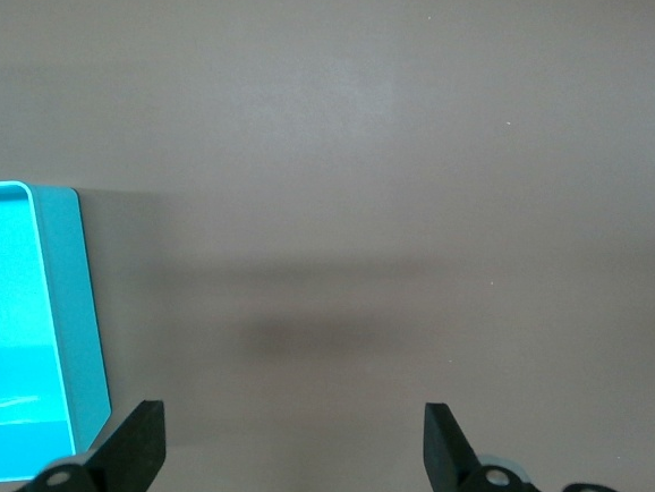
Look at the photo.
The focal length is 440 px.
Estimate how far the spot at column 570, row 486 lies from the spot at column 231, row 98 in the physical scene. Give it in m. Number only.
0.495

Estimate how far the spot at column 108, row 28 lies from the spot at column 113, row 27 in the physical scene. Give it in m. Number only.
0.007

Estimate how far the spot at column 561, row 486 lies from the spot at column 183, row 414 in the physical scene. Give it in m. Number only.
0.527

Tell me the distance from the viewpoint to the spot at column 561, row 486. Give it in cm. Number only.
60.6

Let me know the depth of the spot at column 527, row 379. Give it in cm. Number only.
57.7

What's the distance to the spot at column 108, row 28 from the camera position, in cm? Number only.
49.1

